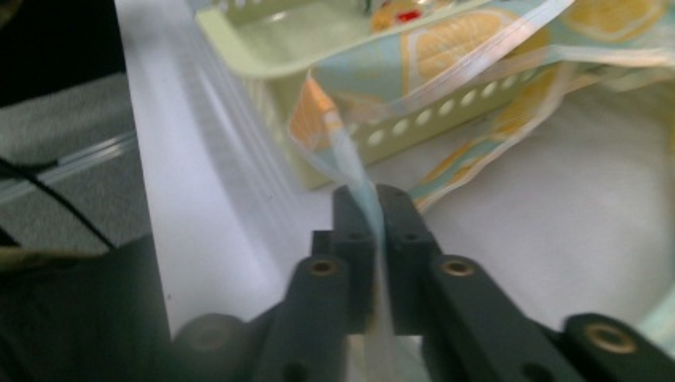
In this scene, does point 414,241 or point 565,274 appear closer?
point 414,241

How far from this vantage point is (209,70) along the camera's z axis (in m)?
0.285

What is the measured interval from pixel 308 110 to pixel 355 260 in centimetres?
7.2

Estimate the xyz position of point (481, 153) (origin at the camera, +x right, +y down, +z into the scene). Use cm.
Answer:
(8.0, -2.0, 19.1)

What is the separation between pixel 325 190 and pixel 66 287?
285 mm

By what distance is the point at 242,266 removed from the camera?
17.9 cm

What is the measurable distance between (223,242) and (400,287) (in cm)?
13.4

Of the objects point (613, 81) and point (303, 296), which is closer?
point (303, 296)

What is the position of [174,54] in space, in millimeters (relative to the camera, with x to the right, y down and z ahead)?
(-144, -120, 305)

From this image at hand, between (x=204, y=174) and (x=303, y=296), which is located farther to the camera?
(x=204, y=174)

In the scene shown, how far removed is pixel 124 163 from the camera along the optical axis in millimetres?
1212

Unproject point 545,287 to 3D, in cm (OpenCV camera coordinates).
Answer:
(10.1, 4.7, 16.6)

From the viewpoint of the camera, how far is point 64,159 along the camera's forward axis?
4.107 feet

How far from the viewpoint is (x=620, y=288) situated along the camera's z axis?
163 mm

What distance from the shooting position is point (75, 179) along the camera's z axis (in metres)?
1.200

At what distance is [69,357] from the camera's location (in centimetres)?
27.9

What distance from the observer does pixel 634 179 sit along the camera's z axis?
7.57 inches

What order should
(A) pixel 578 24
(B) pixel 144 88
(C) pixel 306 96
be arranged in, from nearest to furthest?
(C) pixel 306 96, (A) pixel 578 24, (B) pixel 144 88

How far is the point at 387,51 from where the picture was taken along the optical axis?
5.07 inches

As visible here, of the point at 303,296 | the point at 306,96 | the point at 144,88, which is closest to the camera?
the point at 303,296

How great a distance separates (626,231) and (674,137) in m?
0.076

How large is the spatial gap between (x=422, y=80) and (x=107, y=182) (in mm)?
1310

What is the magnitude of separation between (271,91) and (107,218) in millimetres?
1172
